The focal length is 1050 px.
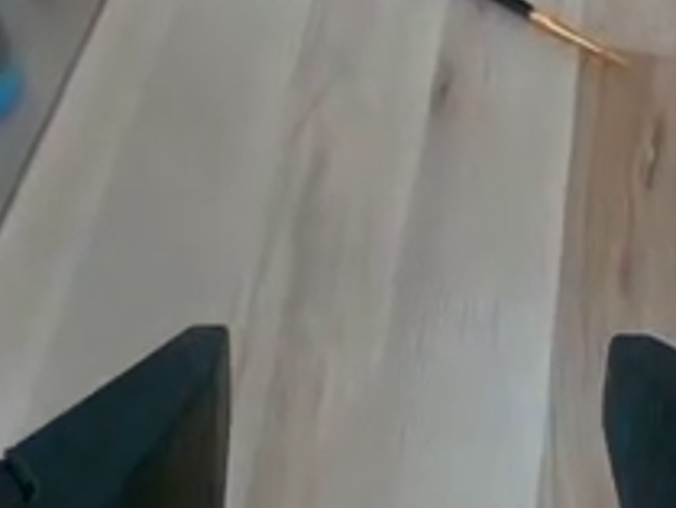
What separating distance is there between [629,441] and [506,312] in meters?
0.19

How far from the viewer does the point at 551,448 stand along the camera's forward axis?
0.26 metres

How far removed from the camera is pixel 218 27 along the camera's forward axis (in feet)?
1.13

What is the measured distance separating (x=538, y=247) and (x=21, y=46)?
0.564 ft

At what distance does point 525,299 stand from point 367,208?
0.05 meters

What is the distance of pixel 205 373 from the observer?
0.307 feet

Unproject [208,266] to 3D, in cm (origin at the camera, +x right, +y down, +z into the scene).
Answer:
(-3.7, 0.3, 29.7)

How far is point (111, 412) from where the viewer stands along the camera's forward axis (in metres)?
0.08

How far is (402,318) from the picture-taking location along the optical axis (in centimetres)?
28.5

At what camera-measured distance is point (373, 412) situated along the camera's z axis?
272 mm

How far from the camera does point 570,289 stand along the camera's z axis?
286 mm

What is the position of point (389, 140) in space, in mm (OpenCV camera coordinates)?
(15, -34, 315)

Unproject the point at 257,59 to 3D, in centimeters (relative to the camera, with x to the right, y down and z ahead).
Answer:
(-2.6, -6.2, 33.5)

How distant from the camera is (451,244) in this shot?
0.30 meters

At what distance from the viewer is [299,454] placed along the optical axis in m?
0.27

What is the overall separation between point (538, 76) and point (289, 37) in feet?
0.27

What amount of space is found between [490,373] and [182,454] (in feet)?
0.66
